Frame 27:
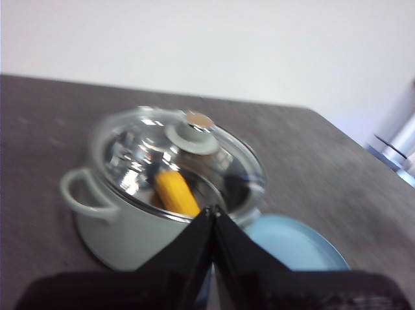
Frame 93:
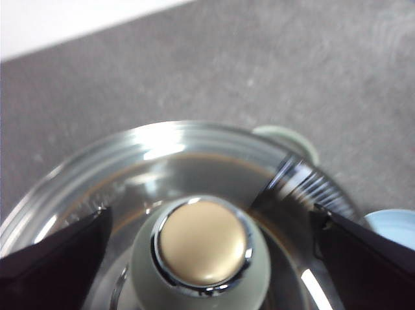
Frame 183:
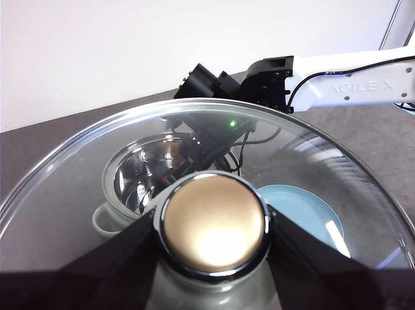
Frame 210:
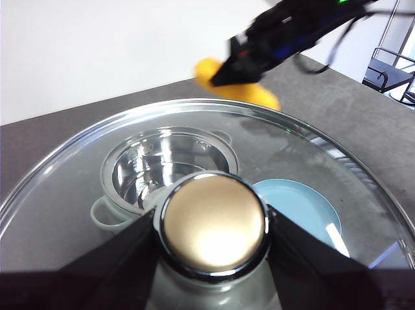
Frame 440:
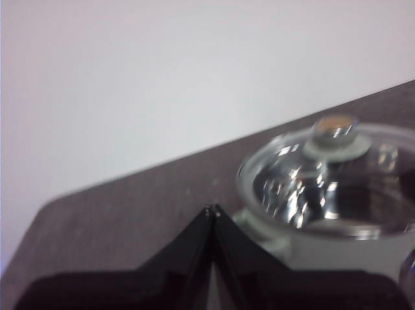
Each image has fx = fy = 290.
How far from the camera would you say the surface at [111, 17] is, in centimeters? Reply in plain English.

The surface at [111, 17] is at a depth of 66.3 cm.

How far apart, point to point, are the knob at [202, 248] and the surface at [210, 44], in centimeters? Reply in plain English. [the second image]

Between the knob at [202, 248] and the surface at [210, 44], the distance is 49.8 cm.

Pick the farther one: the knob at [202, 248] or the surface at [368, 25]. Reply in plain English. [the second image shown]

Between the knob at [202, 248] and the surface at [368, 25], the more distant from the lens is the surface at [368, 25].

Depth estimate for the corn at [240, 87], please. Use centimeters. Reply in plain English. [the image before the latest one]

The estimated depth of the corn at [240, 87] from the camera is 44.3 cm.

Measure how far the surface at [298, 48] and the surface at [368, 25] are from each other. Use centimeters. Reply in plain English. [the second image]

The actual distance between the surface at [298, 48] and the surface at [368, 25] is close to 19.5 cm.

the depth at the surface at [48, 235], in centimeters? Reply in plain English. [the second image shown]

By my estimate, the surface at [48, 235] is 18.5 cm from the camera.

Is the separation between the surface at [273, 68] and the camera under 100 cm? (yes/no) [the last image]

Yes

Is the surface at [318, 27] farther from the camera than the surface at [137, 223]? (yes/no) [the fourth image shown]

Yes

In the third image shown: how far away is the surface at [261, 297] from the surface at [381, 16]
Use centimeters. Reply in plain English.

Measured point to point, the surface at [381, 16] and the surface at [261, 297] are 178.1 cm apart.

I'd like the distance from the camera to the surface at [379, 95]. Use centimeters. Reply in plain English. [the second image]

By my estimate, the surface at [379, 95] is 50.1 cm from the camera.

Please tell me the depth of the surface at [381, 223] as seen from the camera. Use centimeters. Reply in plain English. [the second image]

In camera coordinates, the surface at [381, 223] has a depth of 34.5 cm.

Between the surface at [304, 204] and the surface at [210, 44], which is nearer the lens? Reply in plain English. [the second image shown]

Weighing the surface at [210, 44] against the surface at [304, 204] for camera distance, the nearer is the surface at [304, 204].

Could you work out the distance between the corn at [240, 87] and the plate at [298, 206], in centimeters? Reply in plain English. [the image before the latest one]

The straight-line distance between the corn at [240, 87] and the plate at [298, 206] is 30.2 cm.

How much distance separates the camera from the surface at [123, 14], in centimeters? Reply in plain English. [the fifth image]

The surface at [123, 14] is at a depth of 66.7 cm.

